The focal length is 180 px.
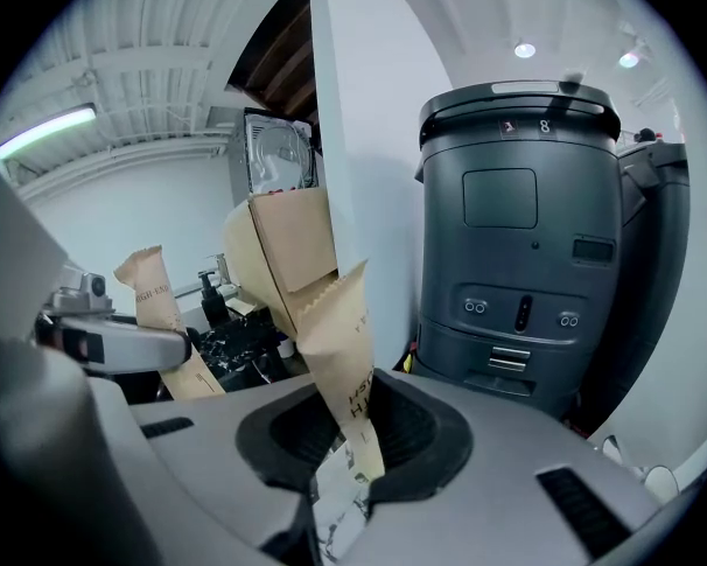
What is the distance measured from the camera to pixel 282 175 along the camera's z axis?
3.464 feet

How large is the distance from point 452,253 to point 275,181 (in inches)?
46.23

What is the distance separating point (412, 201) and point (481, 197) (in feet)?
1.372

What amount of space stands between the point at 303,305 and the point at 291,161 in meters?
1.131

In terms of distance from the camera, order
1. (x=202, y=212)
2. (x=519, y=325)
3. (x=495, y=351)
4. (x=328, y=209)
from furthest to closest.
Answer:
1. (x=202, y=212)
2. (x=328, y=209)
3. (x=495, y=351)
4. (x=519, y=325)

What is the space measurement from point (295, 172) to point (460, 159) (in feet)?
3.849

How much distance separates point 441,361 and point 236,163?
1.687m

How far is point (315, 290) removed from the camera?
1.730 feet

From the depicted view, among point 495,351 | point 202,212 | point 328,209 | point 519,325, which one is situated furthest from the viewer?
point 202,212

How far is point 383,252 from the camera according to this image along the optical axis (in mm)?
564

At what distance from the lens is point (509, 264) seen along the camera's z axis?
297 millimetres

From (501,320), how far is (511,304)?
48mm

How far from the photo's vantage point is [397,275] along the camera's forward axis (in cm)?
65.6

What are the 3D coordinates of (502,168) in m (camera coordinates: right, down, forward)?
(0.296, -0.229, 0.247)

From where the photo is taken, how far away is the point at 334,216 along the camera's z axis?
483 millimetres

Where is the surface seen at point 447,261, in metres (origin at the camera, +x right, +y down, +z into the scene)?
(0.231, -0.052, 0.400)

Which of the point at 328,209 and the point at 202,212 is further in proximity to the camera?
the point at 202,212

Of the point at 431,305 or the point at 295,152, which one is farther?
the point at 295,152

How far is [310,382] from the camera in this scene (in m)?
0.085

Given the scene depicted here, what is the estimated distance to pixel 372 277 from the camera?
1.773ft

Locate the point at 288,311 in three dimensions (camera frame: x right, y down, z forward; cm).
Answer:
(-18.9, 8.2, 49.5)

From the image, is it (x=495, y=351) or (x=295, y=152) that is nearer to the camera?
(x=495, y=351)

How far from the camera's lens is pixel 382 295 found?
59.7 centimetres
